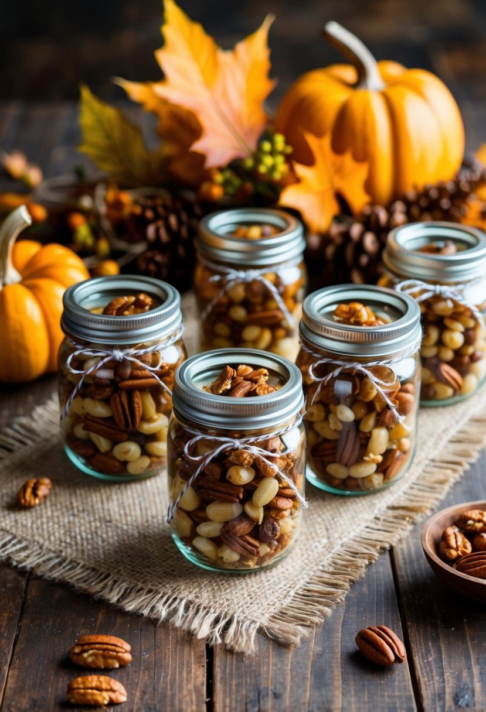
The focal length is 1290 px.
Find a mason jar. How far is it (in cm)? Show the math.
Pixel: (235, 464)
Opposite edges: (234, 571), (238, 349)
Apparent size = √((238 − 234)² + (571 − 349)²) = 222 px
Physical size ≈ 11.9 cm
Depth = focal length × physical size / apparent size = 1290 × 11.9 / 222 = 69.1 cm
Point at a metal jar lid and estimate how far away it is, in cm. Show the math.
Pixel: (235, 407)
Opposite edges: (174, 389), (302, 394)
Apparent size = √((302 − 174)² + (394 − 389)²) = 128 px
Physical size ≈ 6.9 cm
Depth = focal length × physical size / apparent size = 1290 × 6.9 / 128 = 69.5 cm
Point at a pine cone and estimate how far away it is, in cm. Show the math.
Pixel: (167, 237)
Opposite edges: (165, 197), (170, 283)
Apparent size = √((170 − 165)² + (283 − 197)²) = 86 px
Physical size ≈ 6.8 cm
Depth = focal length × physical size / apparent size = 1290 × 6.8 / 86 = 102.0 cm
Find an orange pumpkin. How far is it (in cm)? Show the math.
Pixel: (376, 119)
Opposite edges: (296, 81), (462, 158)
Apparent size = √((462 − 296)² + (158 − 81)²) = 183 px
Physical size ≈ 14.5 cm
Depth = focal length × physical size / apparent size = 1290 × 14.5 / 183 = 102.2 cm
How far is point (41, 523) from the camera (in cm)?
76.4
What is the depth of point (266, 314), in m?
0.86
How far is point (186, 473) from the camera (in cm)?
69.9
